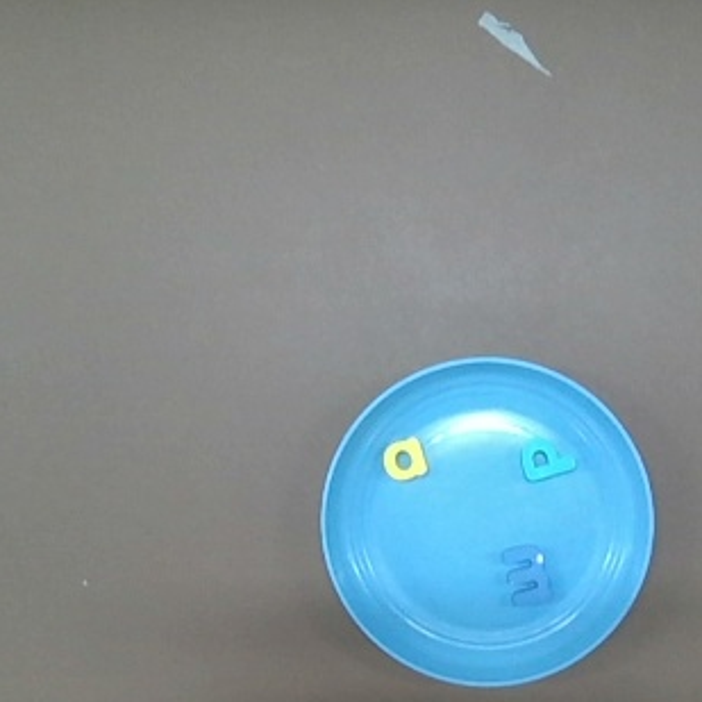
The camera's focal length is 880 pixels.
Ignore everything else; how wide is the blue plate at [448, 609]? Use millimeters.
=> 198 millimeters
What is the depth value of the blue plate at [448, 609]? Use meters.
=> 0.546 meters
